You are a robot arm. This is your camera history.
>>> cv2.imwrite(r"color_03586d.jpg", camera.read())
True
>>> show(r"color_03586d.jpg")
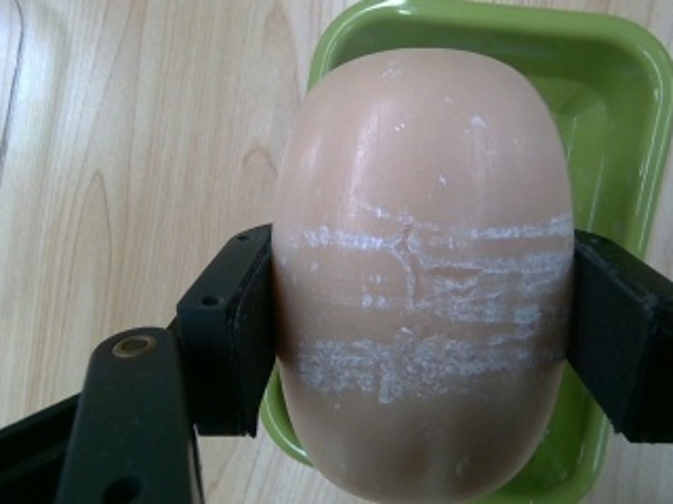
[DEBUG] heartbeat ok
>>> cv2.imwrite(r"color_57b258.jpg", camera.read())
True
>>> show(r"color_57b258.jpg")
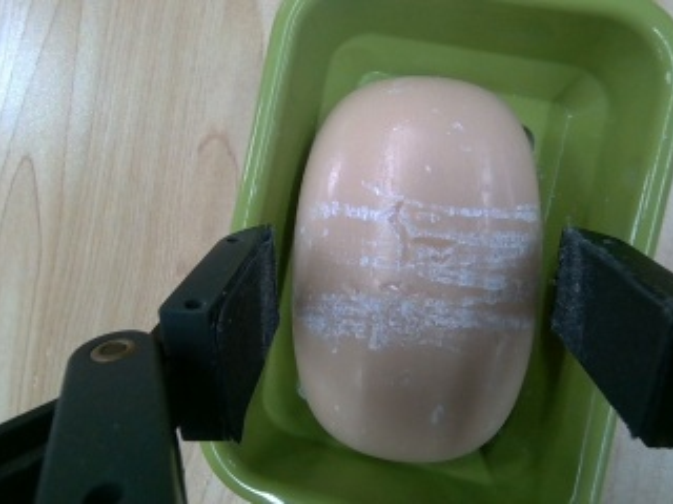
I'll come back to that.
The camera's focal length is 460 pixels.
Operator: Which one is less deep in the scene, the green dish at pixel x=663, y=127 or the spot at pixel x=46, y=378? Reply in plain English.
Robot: Looking at the green dish at pixel x=663, y=127 and the spot at pixel x=46, y=378, what sits nearer the lens is the green dish at pixel x=663, y=127.
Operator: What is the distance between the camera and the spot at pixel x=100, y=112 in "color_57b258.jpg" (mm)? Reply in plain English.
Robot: The image puts the spot at pixel x=100, y=112 in "color_57b258.jpg" at a depth of 150 millimeters.
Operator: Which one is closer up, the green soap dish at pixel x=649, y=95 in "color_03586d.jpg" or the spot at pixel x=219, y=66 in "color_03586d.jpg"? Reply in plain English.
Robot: Looking at the green soap dish at pixel x=649, y=95 in "color_03586d.jpg" and the spot at pixel x=219, y=66 in "color_03586d.jpg", the camera sits closer to the green soap dish at pixel x=649, y=95 in "color_03586d.jpg".
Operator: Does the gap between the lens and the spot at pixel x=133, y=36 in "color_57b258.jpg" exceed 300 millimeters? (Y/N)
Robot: N
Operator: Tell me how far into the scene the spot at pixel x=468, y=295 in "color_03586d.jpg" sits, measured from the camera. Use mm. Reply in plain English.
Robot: Measured from the camera, the spot at pixel x=468, y=295 in "color_03586d.jpg" is 76 millimeters away.
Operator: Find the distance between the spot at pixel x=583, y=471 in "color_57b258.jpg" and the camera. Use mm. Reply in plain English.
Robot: Seen from the camera, the spot at pixel x=583, y=471 in "color_57b258.jpg" lies at a depth of 96 millimeters.
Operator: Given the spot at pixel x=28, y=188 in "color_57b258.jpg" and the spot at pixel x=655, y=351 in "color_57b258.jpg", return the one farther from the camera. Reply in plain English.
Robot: Of the spot at pixel x=28, y=188 in "color_57b258.jpg" and the spot at pixel x=655, y=351 in "color_57b258.jpg", the one farther from the camera is the spot at pixel x=28, y=188 in "color_57b258.jpg".
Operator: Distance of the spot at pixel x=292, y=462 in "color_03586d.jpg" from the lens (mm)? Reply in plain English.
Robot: As far as I can tell, the spot at pixel x=292, y=462 in "color_03586d.jpg" is 164 millimeters from the camera.
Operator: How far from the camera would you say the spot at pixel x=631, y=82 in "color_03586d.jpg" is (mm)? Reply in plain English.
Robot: The spot at pixel x=631, y=82 in "color_03586d.jpg" appears at a camera distance of 109 millimeters.
